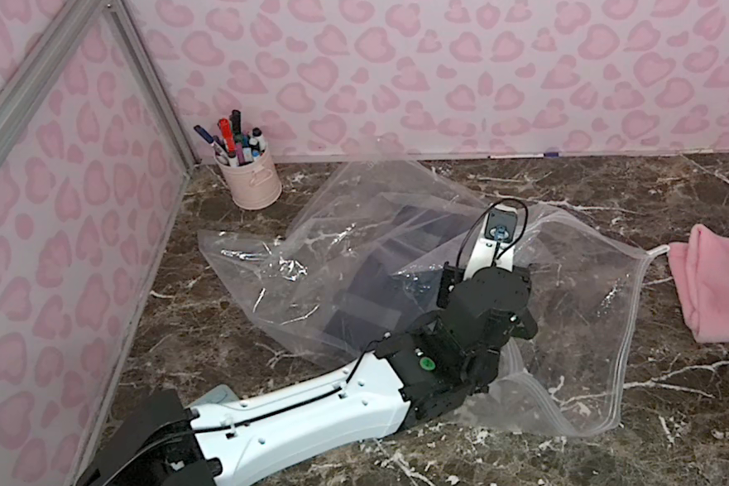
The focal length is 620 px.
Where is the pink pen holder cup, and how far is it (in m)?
(258, 183), 1.104 m
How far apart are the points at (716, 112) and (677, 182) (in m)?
0.154
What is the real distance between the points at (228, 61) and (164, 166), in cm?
26.0
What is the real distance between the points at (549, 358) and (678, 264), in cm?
28.3
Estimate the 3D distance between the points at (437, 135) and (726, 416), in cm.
70.9
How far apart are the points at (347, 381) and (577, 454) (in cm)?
46.9
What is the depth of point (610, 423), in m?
0.833
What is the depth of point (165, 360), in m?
0.967
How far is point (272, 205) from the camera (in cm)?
116.7
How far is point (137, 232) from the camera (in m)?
1.101
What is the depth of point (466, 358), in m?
0.578
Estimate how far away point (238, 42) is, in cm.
107.3
